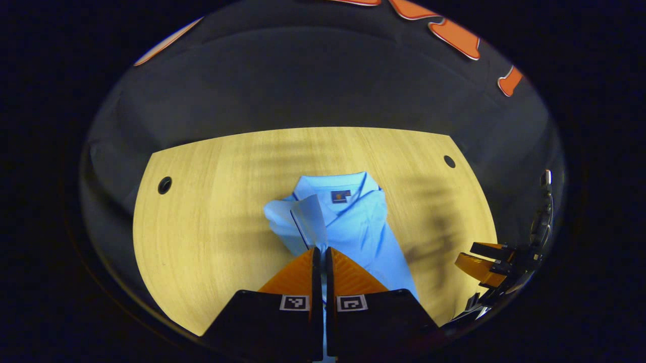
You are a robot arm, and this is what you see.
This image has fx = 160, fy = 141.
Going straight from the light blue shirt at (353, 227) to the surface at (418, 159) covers 11.9in.
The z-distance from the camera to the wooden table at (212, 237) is 10.0in.
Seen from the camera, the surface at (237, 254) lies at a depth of 9.7in.
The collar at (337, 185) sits 13.2in from the camera.
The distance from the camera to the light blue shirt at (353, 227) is 11.4in.
